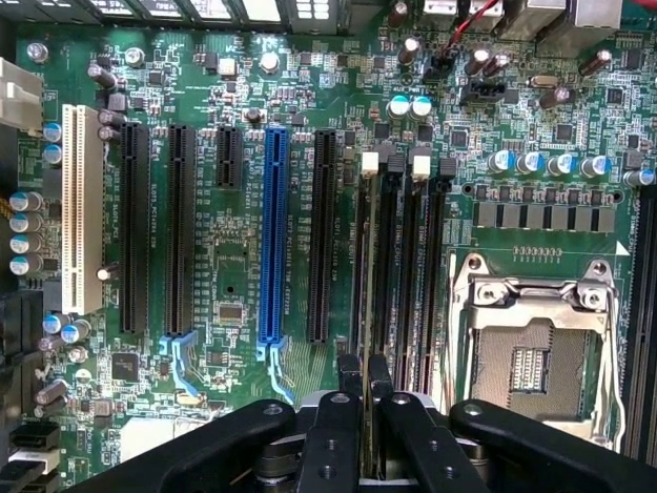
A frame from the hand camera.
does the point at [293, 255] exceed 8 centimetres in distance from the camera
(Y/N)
Y
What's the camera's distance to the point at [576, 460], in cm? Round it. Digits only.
8
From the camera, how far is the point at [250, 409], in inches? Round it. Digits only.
4
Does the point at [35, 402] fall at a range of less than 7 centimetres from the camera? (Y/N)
N
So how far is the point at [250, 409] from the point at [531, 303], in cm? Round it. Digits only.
13
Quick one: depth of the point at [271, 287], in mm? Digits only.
176
